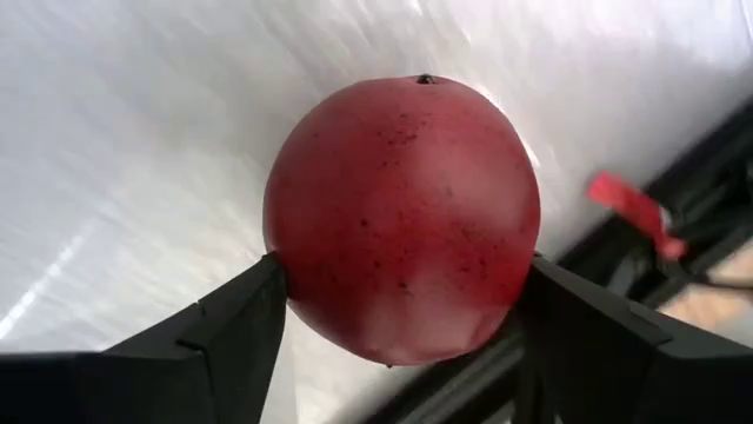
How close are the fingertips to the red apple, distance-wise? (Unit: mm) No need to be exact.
About 33 mm.
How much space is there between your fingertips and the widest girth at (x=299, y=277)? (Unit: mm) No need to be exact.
About 33 mm.
